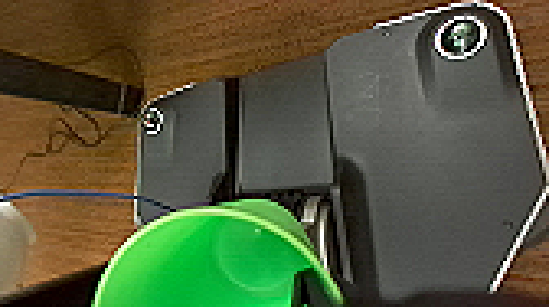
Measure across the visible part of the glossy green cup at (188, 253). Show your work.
Real size ≈ 8.3 cm
Endpoints: (116, 253), (315, 253)
Size in pixels = 315 - 116 = 199 px
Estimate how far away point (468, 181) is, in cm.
34.9
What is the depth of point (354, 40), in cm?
44.0
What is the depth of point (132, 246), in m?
0.127
